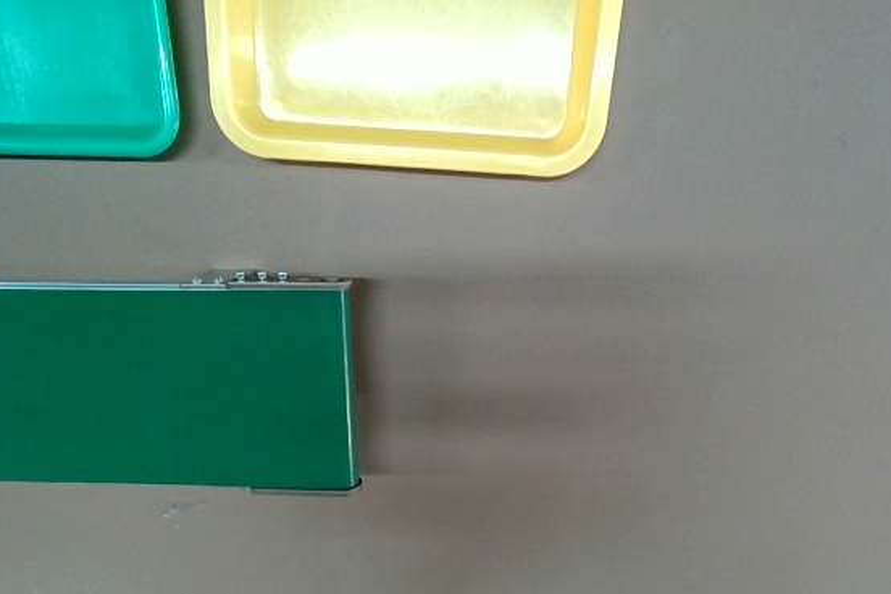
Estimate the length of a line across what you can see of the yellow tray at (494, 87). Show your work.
Actual span ≈ 26.5 cm
Edges: (210, 87), (609, 87)
Apparent span = 609 - 210 = 399 px
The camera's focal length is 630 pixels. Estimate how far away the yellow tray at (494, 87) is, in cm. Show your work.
Depth = focal length * actual span / apparent span = 630 * 26.5 / 399 = 41.8 cm
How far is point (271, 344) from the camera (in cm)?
43.2
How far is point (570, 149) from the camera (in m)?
0.421
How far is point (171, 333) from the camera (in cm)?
43.0
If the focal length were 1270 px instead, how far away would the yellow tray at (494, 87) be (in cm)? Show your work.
Depth = focal length * actual span / apparent span = 1270 * 26.5 / 399 = 84.3 cm
